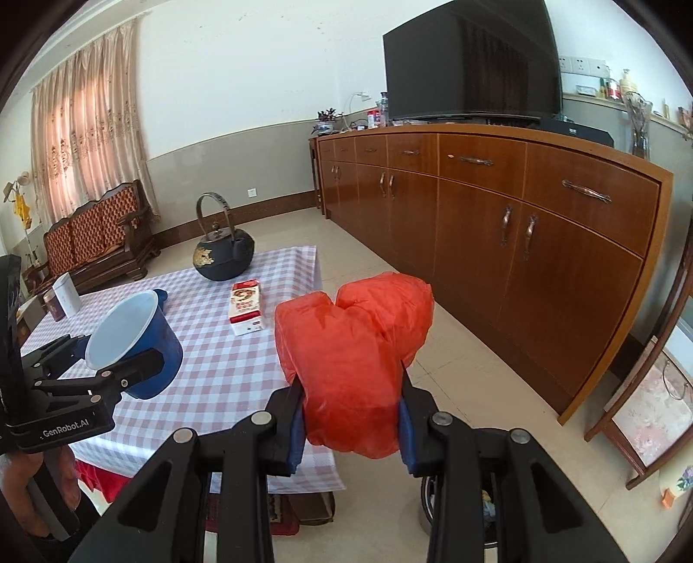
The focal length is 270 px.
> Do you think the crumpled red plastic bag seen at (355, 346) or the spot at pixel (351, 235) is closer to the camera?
crumpled red plastic bag seen at (355, 346)
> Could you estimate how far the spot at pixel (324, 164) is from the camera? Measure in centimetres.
201.1
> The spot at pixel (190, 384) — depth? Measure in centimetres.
30.0
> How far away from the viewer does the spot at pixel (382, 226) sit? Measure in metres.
1.420
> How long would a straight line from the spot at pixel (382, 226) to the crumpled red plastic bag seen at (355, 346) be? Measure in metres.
1.397
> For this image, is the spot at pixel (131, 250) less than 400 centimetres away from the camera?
Yes.
